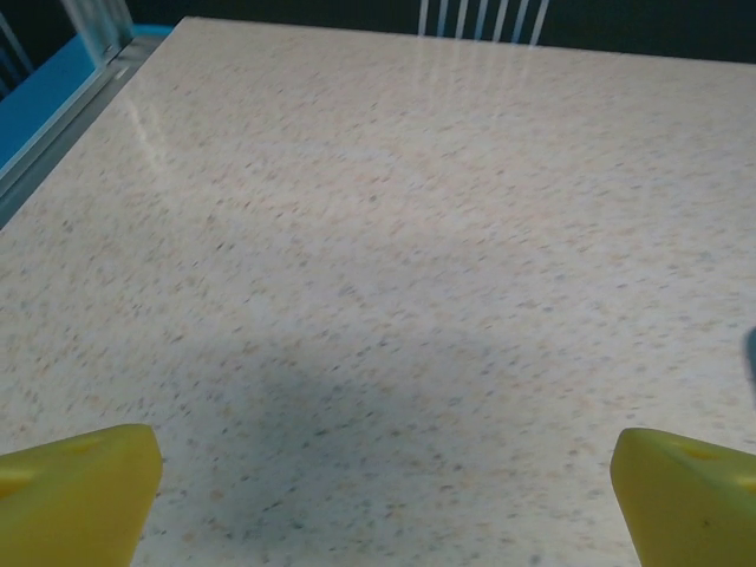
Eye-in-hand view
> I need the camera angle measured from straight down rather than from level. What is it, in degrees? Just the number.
38
